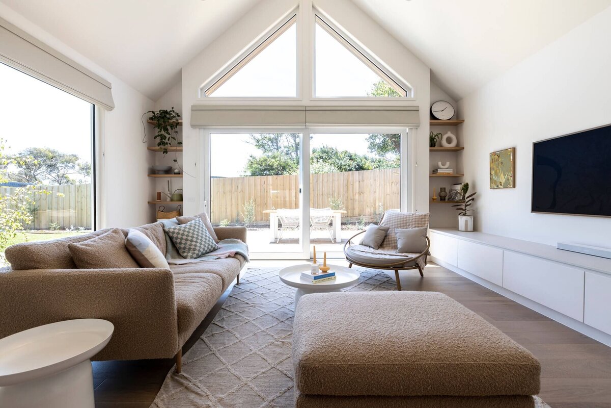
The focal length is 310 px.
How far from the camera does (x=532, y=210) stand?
10.6 feet

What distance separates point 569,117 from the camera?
2.81m

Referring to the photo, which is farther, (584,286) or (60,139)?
(60,139)

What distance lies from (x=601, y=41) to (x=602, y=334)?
7.56 feet

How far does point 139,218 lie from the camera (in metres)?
4.38

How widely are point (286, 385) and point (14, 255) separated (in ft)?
5.06

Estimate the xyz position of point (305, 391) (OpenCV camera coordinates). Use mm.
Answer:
(1, 661, 1078)

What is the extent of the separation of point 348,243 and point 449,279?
50.2 inches

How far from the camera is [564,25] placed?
2.80 meters

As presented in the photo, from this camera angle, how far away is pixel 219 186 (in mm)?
4715

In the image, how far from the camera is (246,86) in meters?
4.58

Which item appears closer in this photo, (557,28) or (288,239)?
(557,28)

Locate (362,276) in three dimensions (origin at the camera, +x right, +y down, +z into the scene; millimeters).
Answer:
(711, 901, 3797)

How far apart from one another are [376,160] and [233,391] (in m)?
3.89

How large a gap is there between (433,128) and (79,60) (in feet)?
15.5

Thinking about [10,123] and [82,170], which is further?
[82,170]

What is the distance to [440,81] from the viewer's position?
15.4 feet

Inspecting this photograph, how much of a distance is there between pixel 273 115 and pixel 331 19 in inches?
65.1

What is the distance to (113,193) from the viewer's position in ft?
12.4

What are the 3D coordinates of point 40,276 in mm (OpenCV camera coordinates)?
(-1299, 353, 1499)

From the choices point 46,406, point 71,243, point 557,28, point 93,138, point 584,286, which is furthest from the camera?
point 93,138

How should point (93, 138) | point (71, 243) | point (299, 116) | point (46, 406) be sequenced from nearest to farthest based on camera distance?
point (46, 406) < point (71, 243) < point (93, 138) < point (299, 116)

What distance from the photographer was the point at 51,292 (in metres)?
1.49
